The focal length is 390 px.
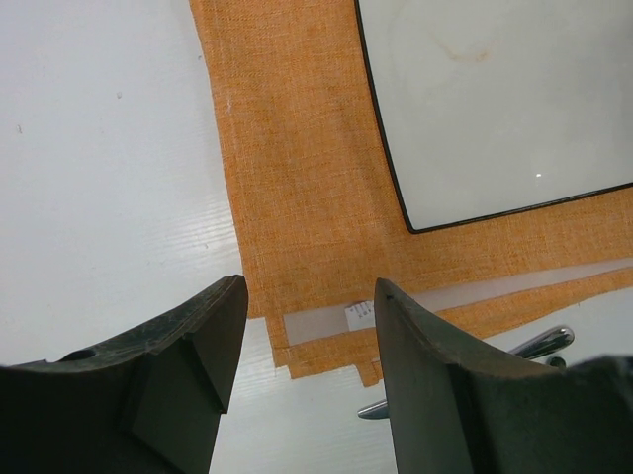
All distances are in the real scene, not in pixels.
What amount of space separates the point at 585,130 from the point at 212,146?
0.296 meters

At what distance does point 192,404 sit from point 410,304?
0.063 m

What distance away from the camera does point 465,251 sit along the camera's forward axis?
30.7cm

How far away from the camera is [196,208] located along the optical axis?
1.070 ft

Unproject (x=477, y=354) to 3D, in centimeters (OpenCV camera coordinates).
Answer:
(3.2, 2.2, 7.6)

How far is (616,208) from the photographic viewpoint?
0.990 ft

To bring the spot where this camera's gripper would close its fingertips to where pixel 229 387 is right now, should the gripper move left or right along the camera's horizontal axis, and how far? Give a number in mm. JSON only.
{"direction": "left", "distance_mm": 24}

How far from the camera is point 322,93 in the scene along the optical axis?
0.307 meters

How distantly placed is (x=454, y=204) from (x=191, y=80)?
23.7cm

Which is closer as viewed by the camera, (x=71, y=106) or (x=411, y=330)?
(x=411, y=330)

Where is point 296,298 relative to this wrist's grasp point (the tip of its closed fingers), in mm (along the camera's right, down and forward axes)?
(-12, 28, 157)

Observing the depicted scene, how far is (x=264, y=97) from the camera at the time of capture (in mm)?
309

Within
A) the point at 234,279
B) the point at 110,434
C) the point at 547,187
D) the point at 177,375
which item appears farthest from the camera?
the point at 547,187

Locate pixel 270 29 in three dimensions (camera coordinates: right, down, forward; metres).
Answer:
(-0.038, -0.170, 0.309)

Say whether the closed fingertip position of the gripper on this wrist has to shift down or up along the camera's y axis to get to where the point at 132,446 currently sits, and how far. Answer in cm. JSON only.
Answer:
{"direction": "down", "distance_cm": 2.0}

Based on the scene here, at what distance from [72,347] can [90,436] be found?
333 millimetres

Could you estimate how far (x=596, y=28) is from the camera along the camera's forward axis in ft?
0.964

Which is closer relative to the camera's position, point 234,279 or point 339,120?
point 234,279

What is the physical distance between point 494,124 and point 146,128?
0.282 meters

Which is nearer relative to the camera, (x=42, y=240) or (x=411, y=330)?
(x=411, y=330)

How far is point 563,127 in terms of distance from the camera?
11.73 inches

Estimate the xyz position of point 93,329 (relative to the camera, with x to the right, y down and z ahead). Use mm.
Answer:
(-192, 75, 332)

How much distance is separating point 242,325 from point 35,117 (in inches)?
12.37

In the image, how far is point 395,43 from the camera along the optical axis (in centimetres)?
30.2

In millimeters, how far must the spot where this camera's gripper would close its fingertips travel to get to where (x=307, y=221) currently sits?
164

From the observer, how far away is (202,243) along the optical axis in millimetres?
327

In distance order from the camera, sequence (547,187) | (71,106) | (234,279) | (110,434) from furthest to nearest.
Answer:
1. (71,106)
2. (547,187)
3. (234,279)
4. (110,434)
